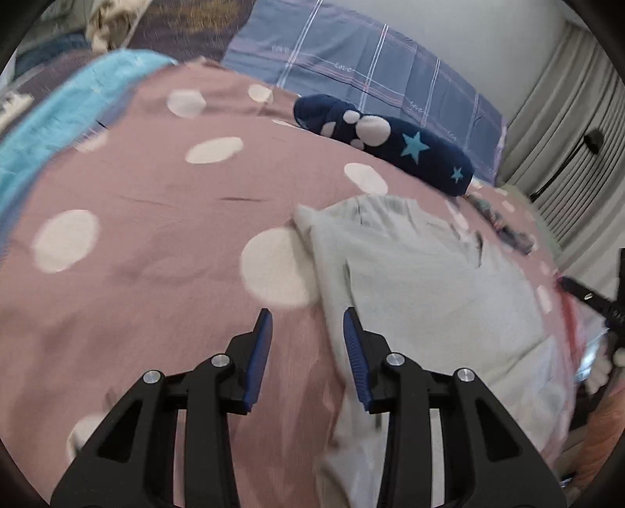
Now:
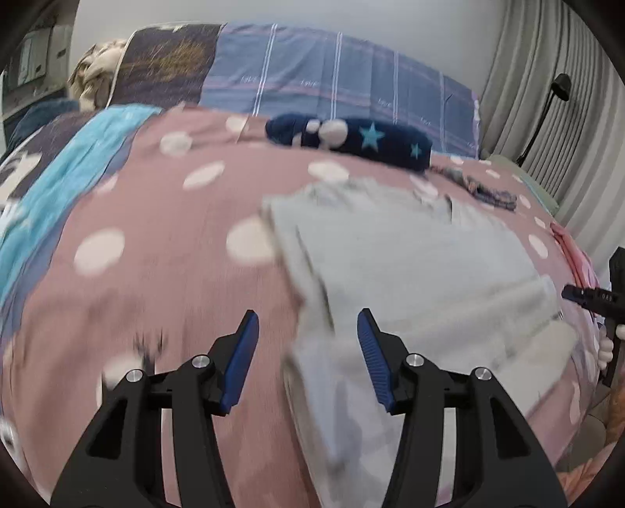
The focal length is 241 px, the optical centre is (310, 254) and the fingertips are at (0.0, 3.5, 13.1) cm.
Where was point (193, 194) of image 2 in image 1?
[200, 174]
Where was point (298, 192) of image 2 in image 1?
[340, 205]
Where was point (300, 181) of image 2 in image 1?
[336, 185]
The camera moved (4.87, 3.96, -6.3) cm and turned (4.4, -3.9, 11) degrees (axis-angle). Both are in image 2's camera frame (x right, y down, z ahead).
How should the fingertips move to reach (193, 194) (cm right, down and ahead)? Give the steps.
Same point in image 1: (200, 174)
Lens distortion: too large to triangulate
Depth ≈ 28.8 cm
Right of the camera ≈ -15.5 cm
Down from the camera ≈ -8.1 cm
From the fingertips = (right, down, depth) − fingertips = (-15.5, -8.1, 28.8) − (0.0, 3.5, 13.1) = (-15.5, -11.6, 15.7) cm
Between the fingers? no
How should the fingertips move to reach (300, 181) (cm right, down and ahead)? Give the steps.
Same point in image 1: (336, 185)
Lens distortion: small
Corrected for the turn = (336, 185) rotated by (-4.4, 3.9, -11) degrees = (340, 199)
Parallax in x = 340 − 300 = 40 px
Pixels from centre = 340 − 310 = 30 px
Depth = (focal length × move right − pixels from centre × move ahead) / parallax = (241 × 4.87 − 30 × (-6.3)) / 40 = (1173.67 − (-189)) / 40 = 1362.67 / 40 = 34.1 cm
Right of the camera ≈ -1.4 cm
Down from the camera ≈ -10.6 cm
From the fingertips = (right, down, depth) − fingertips = (-1.4, -10.6, 34.1) − (0.0, 3.5, 13.1) = (-1.4, -14.1, 21.0) cm
Between the fingers? no
